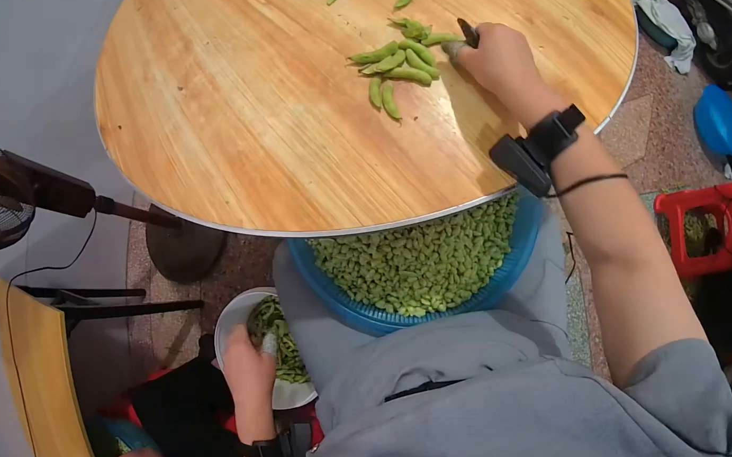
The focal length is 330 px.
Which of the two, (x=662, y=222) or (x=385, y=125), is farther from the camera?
(x=662, y=222)

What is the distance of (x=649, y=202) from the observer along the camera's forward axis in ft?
3.230

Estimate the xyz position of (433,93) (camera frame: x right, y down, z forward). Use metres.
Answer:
(0.077, -0.160, 0.357)

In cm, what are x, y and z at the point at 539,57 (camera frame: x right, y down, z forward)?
(22.7, -23.4, 34.8)

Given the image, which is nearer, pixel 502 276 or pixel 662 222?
pixel 502 276

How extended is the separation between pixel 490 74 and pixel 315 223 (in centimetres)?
24.0

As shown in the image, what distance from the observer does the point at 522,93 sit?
0.879ft

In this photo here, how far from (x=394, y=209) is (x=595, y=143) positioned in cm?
21.6

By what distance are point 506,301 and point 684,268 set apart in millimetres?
1069

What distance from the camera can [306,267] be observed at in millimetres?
516

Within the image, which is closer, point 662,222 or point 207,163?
point 207,163

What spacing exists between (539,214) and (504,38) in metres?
0.307

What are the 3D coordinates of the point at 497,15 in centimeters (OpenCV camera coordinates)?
(17.7, -30.5, 36.1)

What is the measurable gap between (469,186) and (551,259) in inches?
11.58

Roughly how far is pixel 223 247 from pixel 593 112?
1213 millimetres

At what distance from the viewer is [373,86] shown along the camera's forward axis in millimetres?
358

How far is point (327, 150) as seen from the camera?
1.173 ft

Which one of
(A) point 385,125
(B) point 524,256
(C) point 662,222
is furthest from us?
(C) point 662,222

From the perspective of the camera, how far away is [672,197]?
0.902 meters

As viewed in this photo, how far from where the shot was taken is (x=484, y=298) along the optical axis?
0.479 meters

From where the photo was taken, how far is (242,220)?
1.186 ft

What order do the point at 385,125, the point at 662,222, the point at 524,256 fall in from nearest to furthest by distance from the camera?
the point at 385,125 < the point at 524,256 < the point at 662,222

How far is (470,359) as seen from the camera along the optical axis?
0.989 ft
